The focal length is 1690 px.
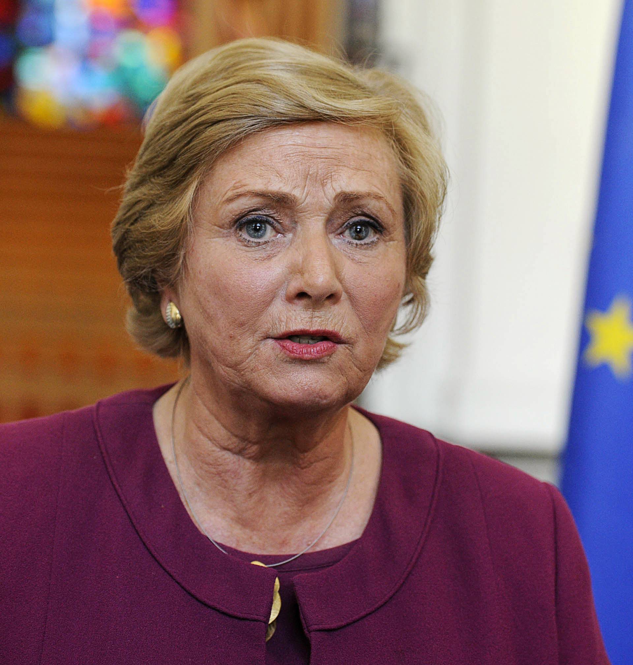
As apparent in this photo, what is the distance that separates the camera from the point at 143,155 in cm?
324

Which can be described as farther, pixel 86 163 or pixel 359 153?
pixel 86 163

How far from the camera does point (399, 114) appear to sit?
325 cm

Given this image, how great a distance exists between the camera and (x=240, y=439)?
3.18 m

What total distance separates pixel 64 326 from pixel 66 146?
1194 millimetres

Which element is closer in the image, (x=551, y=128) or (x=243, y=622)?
(x=243, y=622)

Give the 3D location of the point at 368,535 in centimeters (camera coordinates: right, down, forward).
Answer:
(10, 39, 321)

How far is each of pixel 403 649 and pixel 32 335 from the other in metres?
7.57

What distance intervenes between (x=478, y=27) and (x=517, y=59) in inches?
12.6

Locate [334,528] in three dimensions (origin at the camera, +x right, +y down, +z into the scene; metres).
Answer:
(0.03, 0.38, 3.27)

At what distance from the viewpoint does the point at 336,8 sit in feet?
34.4

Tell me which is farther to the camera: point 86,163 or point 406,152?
point 86,163

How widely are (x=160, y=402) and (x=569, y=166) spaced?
23.4 feet

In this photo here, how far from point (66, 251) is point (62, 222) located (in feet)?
0.63

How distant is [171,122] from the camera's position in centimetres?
307

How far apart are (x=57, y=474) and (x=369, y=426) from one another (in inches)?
32.5

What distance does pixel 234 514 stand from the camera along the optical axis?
318 cm

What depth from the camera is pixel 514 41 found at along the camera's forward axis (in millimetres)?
10375

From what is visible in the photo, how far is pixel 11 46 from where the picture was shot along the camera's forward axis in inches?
436

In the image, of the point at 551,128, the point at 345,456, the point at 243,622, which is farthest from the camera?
the point at 551,128

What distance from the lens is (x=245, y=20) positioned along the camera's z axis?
10359 mm

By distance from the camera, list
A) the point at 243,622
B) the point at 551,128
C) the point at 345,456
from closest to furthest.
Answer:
the point at 243,622, the point at 345,456, the point at 551,128

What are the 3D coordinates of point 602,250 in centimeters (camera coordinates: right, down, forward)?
(84, -24, 495)
